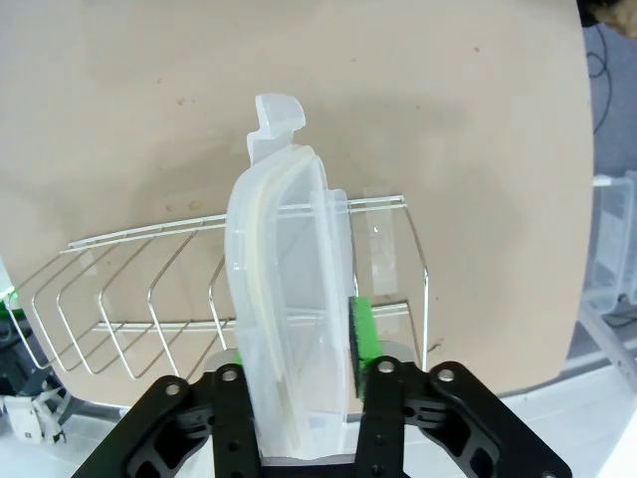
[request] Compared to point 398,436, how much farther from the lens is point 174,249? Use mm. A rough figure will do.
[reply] 199 mm
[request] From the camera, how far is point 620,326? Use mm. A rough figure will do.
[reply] 1144 mm
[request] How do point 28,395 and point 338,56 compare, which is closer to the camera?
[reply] point 338,56
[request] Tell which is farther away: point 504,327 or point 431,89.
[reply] point 504,327
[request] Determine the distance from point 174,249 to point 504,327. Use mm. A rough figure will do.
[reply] 277 mm
